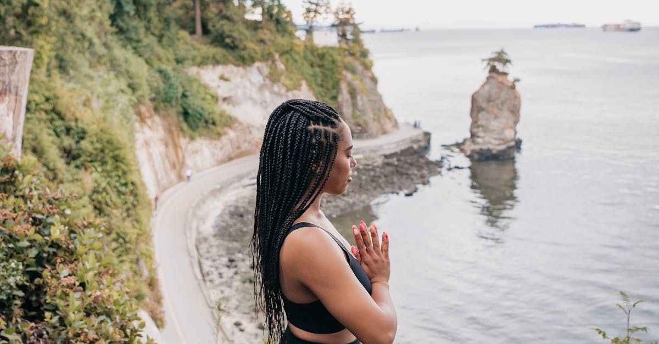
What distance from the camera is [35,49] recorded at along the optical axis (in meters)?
19.1

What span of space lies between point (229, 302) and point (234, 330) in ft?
7.31

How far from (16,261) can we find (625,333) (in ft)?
88.4

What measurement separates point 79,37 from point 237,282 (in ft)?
43.2

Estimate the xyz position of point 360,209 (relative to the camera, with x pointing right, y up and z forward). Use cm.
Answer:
(214, -262, 3884)

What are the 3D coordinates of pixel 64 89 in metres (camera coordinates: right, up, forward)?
(-8.08, 2.53, 17.17)

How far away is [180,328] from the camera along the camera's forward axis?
17828 mm

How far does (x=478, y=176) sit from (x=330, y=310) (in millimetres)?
49857

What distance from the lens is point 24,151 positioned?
11688 mm

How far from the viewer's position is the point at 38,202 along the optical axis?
6.24 metres

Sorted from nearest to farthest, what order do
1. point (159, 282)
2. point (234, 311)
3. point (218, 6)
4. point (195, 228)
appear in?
point (159, 282) < point (234, 311) < point (195, 228) < point (218, 6)

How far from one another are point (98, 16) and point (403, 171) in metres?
26.9

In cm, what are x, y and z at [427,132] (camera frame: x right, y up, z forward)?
(1043, 421, 5988)

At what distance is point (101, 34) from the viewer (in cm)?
3000

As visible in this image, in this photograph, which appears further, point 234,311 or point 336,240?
point 234,311

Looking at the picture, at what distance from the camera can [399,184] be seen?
4481cm

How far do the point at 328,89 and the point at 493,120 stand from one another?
17.4m

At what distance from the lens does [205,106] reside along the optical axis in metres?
39.6

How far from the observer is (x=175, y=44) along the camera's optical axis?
39.9 meters

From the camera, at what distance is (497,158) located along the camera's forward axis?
5588 centimetres

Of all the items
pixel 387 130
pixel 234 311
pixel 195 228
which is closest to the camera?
pixel 234 311

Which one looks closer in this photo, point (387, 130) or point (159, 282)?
point (159, 282)

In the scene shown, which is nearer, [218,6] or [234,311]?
[234,311]
